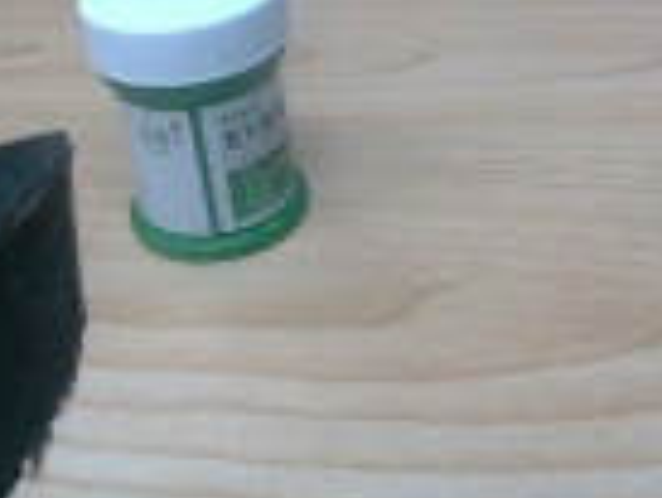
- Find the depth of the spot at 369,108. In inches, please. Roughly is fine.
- The spot at 369,108 sits about 10 in away.
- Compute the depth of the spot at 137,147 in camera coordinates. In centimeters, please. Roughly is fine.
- The depth is 21 cm.
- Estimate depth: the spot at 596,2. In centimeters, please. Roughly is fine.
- The spot at 596,2 sits about 30 cm away.
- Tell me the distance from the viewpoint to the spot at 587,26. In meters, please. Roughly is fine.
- 0.29 m or so.
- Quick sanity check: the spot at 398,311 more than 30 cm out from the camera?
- no
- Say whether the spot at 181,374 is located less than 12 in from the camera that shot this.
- yes
